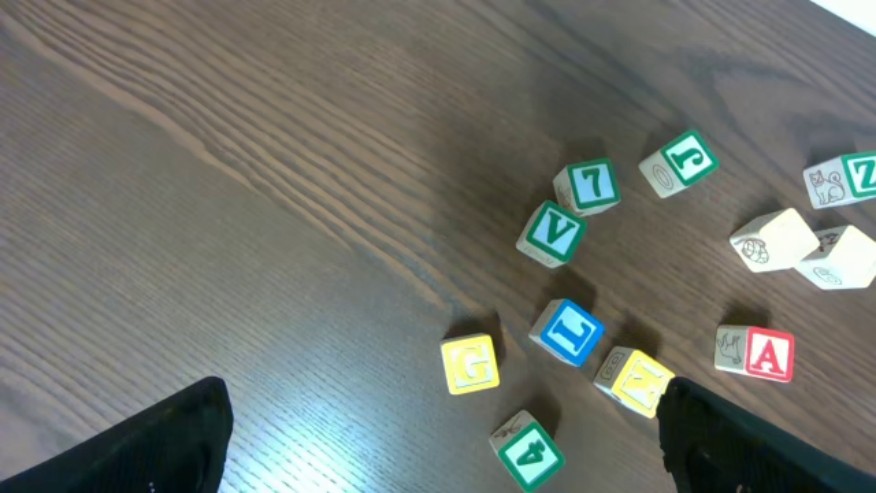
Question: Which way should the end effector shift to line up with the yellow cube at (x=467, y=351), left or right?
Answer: right

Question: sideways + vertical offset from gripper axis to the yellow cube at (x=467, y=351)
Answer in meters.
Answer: 0.016 meters right; 0.098 meters down

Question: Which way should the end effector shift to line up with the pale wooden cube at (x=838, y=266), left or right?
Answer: right

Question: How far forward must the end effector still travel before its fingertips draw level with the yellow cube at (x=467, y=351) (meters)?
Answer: approx. 0.138 meters

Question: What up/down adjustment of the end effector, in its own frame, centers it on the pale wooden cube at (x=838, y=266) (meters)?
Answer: 0.062 meters down

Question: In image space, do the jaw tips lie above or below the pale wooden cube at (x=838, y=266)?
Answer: below

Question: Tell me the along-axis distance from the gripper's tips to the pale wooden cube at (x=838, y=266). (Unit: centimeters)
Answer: approx. 17.6 centimeters

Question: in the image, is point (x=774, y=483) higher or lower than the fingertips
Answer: lower

